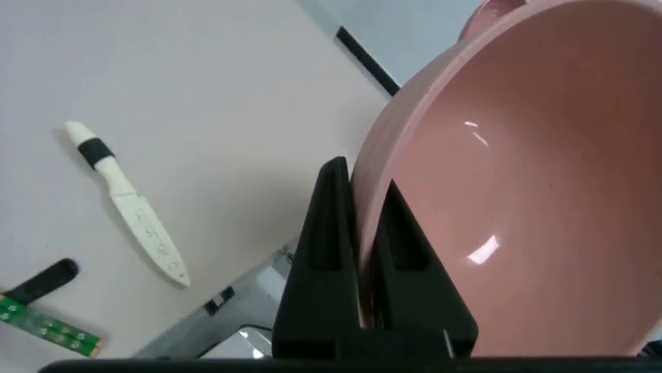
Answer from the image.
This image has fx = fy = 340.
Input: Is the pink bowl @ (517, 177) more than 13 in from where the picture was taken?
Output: No.
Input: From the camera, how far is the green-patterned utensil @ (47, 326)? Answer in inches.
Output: 9.5
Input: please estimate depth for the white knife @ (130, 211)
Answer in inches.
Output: 12.9
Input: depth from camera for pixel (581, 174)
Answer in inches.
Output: 6.1
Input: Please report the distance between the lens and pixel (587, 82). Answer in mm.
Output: 131
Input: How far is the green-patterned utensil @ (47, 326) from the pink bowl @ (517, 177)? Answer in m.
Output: 0.321
